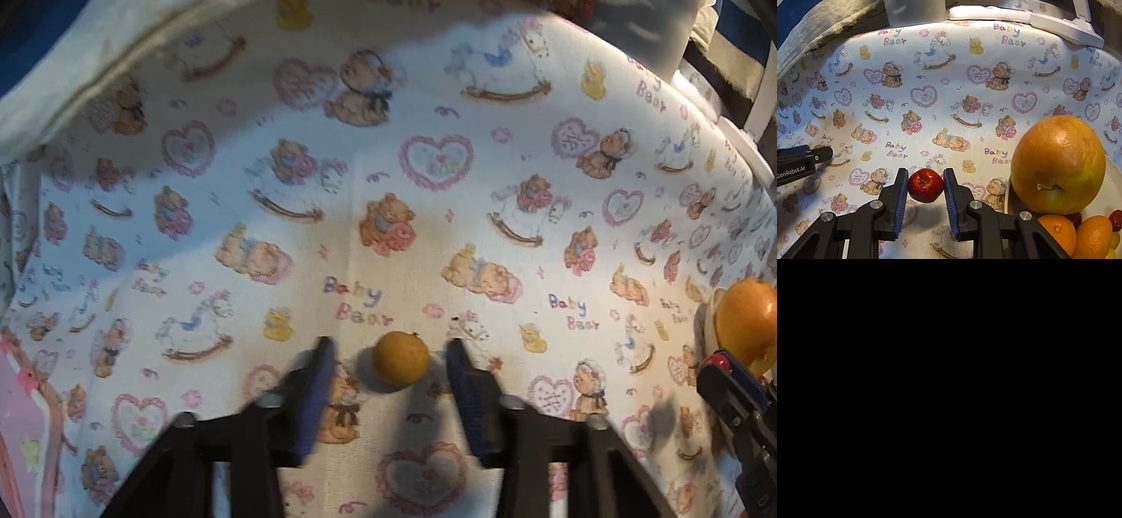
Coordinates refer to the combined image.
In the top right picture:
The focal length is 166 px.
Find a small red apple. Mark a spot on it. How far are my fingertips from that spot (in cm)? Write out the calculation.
Where the fingertips would meet: pixel (927, 176), depth ~ 12.9 cm
Small red apple: pixel (925, 185), depth ~ 11.1 cm
Ahead = object depth - fingertip depth = 11.1 - 12.9 = -1.8 cm
Right of the fingertips ~ -0.1 cm
Down from the fingertips ~ 0.2 cm
Total distance = sqrt(ahead**2 + right**2 + down**2) = sqrt((-1.8)**2 + (-0.1)**2 + 0.2**2) = 1.8 cm
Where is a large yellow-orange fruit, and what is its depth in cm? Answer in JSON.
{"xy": [1058, 164], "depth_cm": 7.7}
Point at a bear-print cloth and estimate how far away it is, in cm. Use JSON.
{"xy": [925, 110], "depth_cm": 22.3}
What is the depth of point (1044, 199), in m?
0.090
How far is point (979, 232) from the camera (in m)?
0.060
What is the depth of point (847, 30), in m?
0.180
